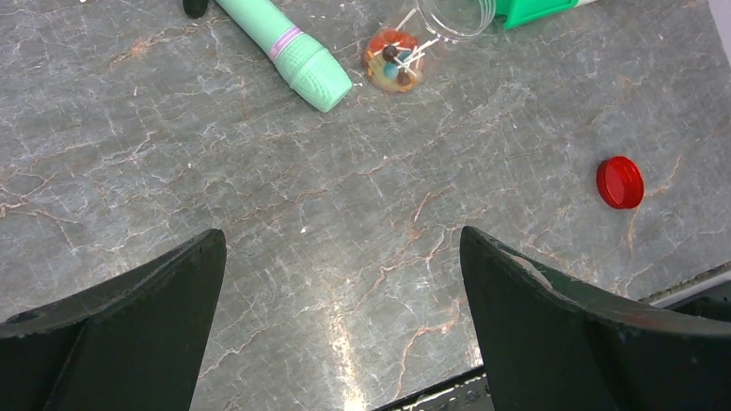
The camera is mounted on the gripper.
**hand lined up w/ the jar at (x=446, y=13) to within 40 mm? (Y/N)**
N

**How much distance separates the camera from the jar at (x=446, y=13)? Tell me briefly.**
Approximately 306 mm.

